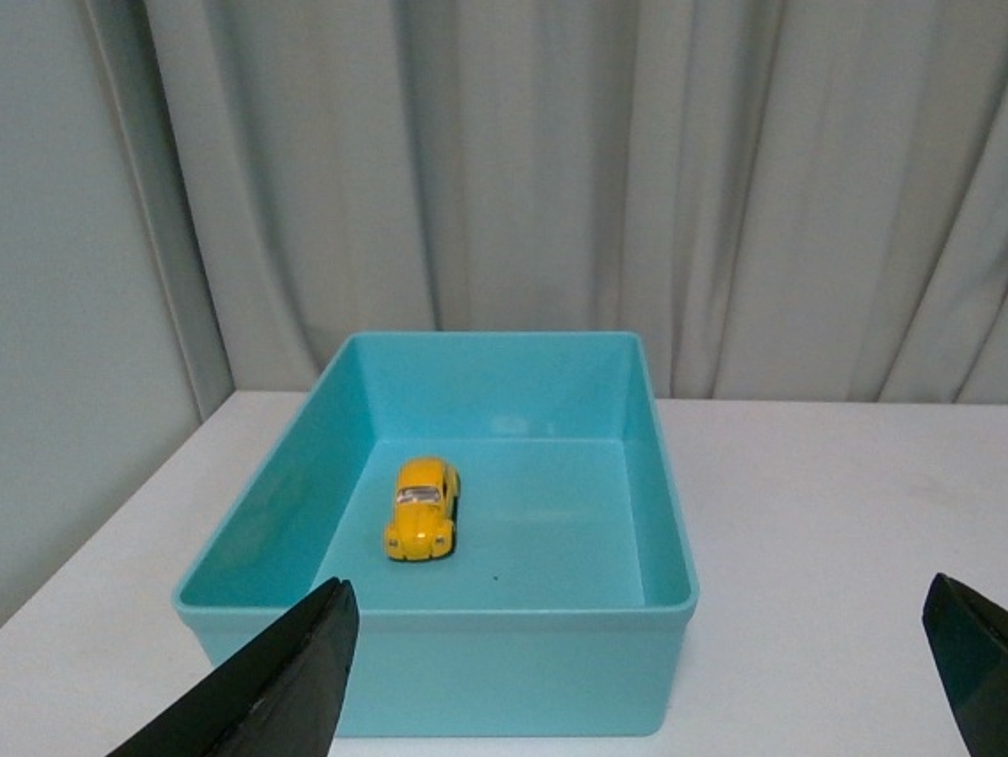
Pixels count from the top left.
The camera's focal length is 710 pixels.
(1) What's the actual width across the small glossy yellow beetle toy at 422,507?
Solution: 4.3 cm
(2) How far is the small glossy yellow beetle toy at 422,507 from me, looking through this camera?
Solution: 47.5 cm
